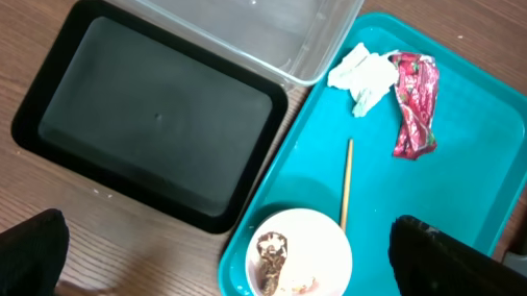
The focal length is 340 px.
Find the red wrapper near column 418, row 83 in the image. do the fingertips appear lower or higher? Lower.
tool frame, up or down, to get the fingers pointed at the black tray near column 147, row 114 Down.
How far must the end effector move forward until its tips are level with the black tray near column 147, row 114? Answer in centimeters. 29.7 centimeters.
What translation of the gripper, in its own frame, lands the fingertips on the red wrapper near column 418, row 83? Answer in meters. Right: 0.235 meters; down: 0.084 meters; forward: 0.323 meters.
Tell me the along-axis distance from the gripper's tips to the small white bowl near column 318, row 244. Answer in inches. 8.6 inches.
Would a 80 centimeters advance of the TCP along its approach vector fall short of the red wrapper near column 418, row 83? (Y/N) N.
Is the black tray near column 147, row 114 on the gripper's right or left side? Left.
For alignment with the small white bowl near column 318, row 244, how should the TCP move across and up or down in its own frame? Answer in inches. Right: 4.1 inches; down: 9.7 inches.
